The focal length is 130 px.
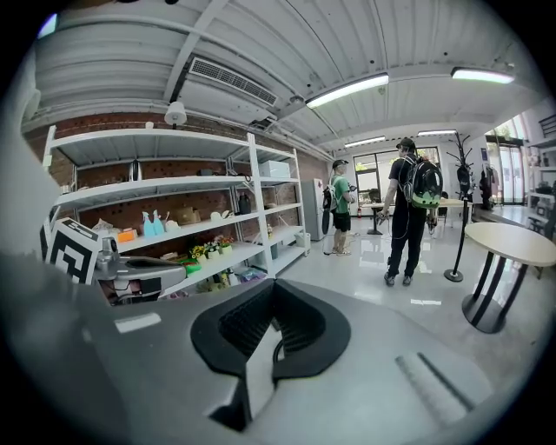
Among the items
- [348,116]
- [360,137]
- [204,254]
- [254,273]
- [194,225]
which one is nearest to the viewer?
[194,225]

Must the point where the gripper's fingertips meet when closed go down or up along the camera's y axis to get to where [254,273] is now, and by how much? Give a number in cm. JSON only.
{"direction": "down", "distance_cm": 59.6}

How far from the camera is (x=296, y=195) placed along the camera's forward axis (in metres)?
3.10

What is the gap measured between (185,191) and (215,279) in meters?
1.11

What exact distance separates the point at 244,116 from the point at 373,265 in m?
2.93

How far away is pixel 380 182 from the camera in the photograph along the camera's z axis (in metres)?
4.04

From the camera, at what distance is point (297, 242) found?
243.3 centimetres

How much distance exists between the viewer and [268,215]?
2468 millimetres

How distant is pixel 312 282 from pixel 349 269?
59.4 cm

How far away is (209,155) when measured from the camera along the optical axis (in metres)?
1.45

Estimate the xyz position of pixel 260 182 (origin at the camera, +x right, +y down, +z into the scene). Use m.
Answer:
(-0.210, -0.447, 1.475)

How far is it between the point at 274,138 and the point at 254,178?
5.670 ft

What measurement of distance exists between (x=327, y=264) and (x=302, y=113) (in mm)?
2884

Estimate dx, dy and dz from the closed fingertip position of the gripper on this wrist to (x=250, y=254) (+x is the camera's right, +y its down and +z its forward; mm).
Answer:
(-295, 313, 1286)

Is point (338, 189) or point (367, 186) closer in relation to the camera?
point (338, 189)

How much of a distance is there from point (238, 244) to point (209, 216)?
0.54m

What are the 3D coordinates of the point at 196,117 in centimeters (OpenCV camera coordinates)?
(-114.4, -144.6, 138.7)

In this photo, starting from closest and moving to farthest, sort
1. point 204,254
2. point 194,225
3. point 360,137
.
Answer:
point 194,225, point 204,254, point 360,137

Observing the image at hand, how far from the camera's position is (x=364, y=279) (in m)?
1.39

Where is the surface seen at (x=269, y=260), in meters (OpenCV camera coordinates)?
(-0.107, 0.493, 1.590)

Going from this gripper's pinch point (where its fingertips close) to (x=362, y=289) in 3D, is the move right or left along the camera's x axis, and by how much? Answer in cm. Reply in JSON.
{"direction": "right", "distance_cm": 95.8}

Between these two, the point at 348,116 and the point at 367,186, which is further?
the point at 367,186

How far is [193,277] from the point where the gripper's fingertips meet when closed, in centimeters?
117.6

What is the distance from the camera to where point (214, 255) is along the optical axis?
1.29 metres

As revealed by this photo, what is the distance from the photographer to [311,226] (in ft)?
9.82

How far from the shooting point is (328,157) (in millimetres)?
4358

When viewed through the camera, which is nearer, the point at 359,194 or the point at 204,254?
the point at 204,254
